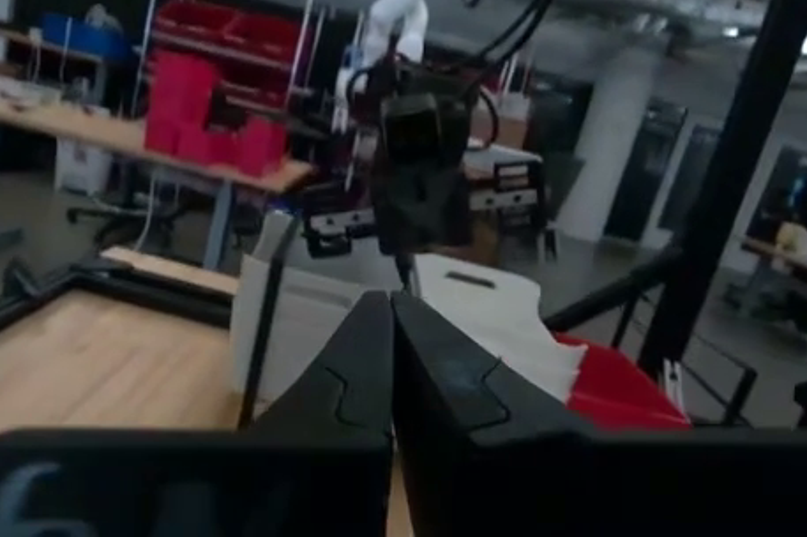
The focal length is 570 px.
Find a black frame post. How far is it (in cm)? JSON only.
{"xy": [746, 115], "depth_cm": 62.5}
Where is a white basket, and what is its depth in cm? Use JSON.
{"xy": [322, 288], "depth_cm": 47.7}
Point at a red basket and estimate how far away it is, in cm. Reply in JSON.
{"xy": [615, 377], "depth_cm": 60.0}
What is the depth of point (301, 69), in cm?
399.1
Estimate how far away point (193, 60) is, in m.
2.122
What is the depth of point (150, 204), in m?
3.939
